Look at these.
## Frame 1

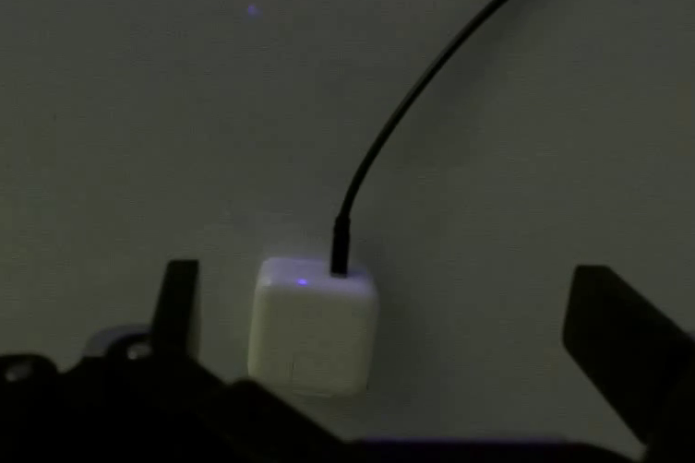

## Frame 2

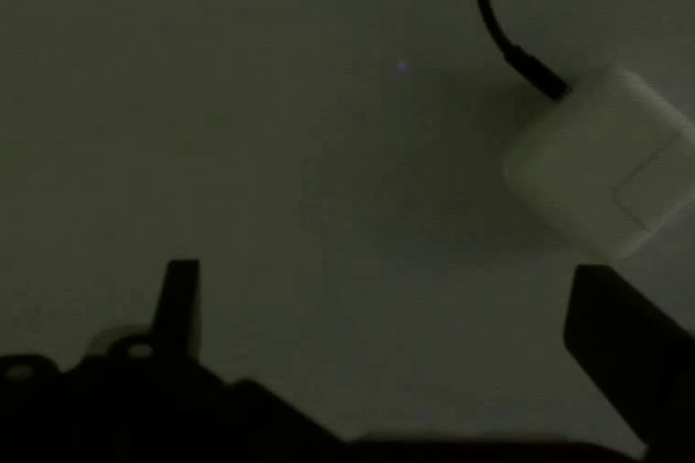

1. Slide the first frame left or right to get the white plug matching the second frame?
right
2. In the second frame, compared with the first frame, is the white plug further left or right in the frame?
right
